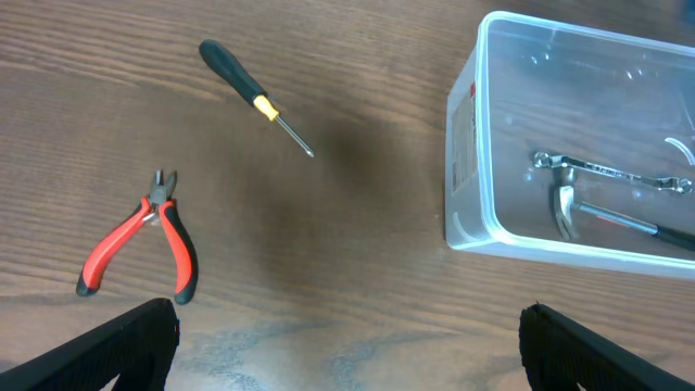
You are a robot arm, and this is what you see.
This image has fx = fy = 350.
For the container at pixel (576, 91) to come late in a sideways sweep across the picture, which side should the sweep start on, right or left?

Left.

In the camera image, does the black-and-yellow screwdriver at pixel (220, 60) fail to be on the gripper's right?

Yes.

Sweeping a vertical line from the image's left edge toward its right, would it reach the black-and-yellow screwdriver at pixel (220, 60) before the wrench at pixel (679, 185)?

Yes.

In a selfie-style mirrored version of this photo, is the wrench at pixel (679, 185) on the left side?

Yes.

